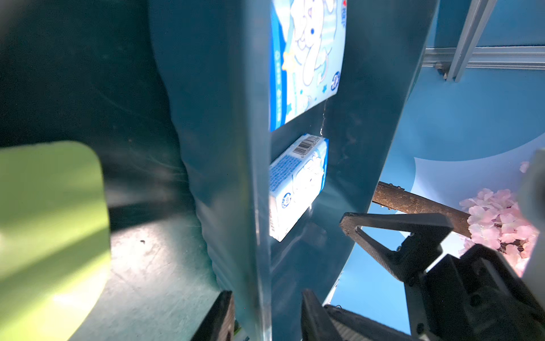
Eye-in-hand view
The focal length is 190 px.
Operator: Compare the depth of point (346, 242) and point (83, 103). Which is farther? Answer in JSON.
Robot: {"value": "point (346, 242)"}
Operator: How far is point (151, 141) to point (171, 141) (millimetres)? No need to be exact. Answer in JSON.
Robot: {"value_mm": 9}
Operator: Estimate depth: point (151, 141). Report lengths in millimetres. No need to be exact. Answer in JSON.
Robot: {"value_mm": 84}
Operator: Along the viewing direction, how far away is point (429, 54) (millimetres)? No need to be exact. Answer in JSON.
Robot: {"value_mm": 551}
